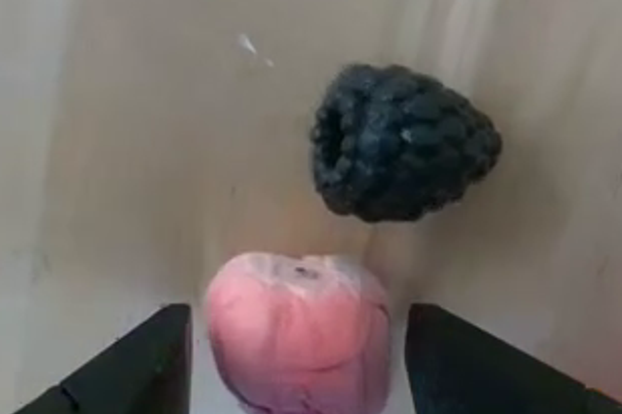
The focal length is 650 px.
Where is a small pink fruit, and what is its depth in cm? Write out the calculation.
Position in the image: (298, 328)
Edge pixels: (212, 344), (389, 344)
Size in the image = 389 - 212 = 177 px
Real size ≈ 2.8 cm
Depth = focal length · real size / size in the image = 650 · 2.8 / 177 = 10.3 cm
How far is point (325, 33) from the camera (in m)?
0.10
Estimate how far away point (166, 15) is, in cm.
10.3
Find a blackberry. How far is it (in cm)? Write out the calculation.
Position in the image: (405, 145)
Edge pixels: (313, 143), (500, 143)
Size in the image = 500 - 313 = 187 px
Real size ≈ 2.8 cm
Depth = focal length · real size / size in the image = 650 · 2.8 / 187 = 9.7 cm
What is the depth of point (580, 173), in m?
0.11
